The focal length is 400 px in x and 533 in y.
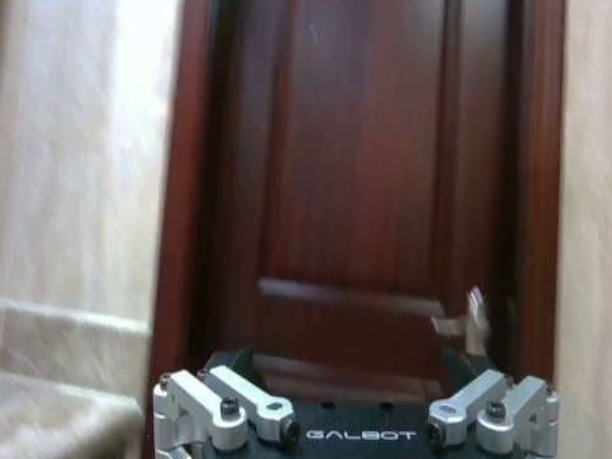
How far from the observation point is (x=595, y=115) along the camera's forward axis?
2.488 feet

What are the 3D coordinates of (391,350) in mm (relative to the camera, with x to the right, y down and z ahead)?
(194, 203, 887)

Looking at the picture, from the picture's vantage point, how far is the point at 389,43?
948mm

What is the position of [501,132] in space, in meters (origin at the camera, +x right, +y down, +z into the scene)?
(0.444, -0.166, 0.875)

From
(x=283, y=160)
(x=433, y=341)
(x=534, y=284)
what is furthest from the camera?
(x=283, y=160)

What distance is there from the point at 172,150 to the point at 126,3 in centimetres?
30.7

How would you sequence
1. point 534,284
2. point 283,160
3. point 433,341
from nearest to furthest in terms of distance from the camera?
1. point 534,284
2. point 433,341
3. point 283,160

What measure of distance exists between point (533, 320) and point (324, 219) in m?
0.465

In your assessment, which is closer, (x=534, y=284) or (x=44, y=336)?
(x=534, y=284)

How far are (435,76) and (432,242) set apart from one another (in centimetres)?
29.7

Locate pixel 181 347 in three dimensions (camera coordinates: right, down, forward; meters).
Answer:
(-0.263, 0.187, 0.855)

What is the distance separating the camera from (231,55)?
99.7cm

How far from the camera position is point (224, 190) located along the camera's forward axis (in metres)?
0.984

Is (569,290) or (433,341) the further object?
(433,341)

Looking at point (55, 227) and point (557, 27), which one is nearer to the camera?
point (557, 27)

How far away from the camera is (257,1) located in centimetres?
100.9

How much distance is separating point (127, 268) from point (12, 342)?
26.8cm

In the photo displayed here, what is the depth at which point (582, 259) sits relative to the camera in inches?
29.24

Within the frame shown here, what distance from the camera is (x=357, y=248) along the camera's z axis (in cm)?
92.3

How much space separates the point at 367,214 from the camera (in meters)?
0.925

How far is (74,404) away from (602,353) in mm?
1023

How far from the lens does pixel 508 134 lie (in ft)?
2.799

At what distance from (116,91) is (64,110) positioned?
13.1 centimetres
